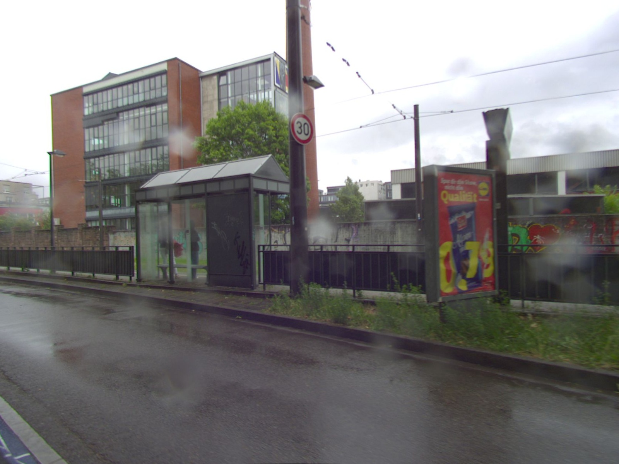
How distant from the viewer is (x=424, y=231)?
15.9 metres

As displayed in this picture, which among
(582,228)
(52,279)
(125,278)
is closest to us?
(125,278)

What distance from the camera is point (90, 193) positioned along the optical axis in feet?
134

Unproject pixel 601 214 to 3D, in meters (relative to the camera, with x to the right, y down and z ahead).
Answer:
(10.42, -0.60, 14.16)

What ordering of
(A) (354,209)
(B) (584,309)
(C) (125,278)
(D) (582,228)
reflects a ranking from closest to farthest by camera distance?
1. (B) (584,309)
2. (C) (125,278)
3. (D) (582,228)
4. (A) (354,209)

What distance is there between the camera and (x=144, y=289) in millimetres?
10258

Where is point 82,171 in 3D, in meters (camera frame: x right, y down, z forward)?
(-24.76, -6.41, 41.31)

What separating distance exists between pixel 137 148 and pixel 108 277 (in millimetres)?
28736

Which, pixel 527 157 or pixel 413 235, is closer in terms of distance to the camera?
pixel 413 235

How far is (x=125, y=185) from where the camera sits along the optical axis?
38777 millimetres

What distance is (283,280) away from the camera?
8244 millimetres

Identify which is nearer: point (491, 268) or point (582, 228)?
point (491, 268)

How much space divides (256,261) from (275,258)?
598mm

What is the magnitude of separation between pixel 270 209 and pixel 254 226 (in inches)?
29.3

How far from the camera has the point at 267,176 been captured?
915 centimetres

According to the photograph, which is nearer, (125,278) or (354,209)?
(125,278)

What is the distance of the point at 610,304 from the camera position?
4857 millimetres

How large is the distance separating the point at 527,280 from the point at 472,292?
120cm

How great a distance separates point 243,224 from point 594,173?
2255cm

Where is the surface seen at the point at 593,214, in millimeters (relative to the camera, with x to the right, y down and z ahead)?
(10181, -601, 14213)

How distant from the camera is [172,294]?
361 inches

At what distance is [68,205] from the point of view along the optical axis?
42.3 m

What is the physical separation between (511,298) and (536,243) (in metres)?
0.93
